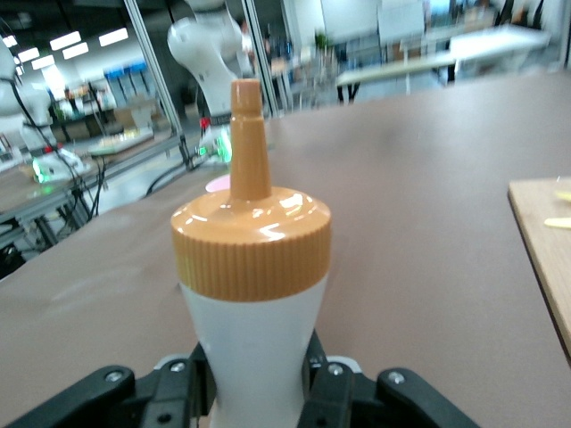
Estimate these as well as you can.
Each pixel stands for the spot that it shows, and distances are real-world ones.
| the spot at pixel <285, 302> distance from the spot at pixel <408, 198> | 535 mm |
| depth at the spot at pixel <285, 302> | 100 mm |
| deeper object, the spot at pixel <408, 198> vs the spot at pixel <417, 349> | The spot at pixel <408, 198> |
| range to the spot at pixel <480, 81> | 1360 mm |
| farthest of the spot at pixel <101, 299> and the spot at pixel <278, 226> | The spot at pixel <101, 299> |
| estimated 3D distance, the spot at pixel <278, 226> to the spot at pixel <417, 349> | 277 mm |
